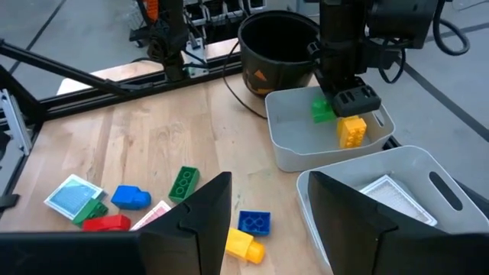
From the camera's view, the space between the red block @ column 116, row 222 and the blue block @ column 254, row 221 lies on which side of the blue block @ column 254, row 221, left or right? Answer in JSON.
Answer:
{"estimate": "left"}
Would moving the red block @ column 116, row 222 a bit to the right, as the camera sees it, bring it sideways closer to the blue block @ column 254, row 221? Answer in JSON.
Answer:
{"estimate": "yes"}
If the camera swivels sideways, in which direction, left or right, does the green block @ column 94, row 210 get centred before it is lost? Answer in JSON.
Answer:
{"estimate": "left"}
